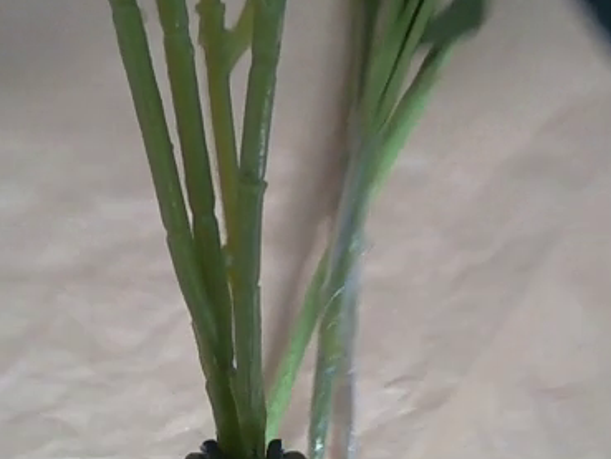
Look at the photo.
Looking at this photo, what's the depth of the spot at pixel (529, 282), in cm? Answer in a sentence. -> It's 24.3 cm away.
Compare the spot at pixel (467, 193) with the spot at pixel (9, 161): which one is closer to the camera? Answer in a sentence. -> The nearer one is the spot at pixel (9, 161).
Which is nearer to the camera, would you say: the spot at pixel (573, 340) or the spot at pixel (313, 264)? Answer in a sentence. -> The spot at pixel (313, 264) sits closer.
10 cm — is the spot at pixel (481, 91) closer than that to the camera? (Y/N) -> N
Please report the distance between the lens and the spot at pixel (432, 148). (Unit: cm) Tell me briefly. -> Depth: 22.8 cm.
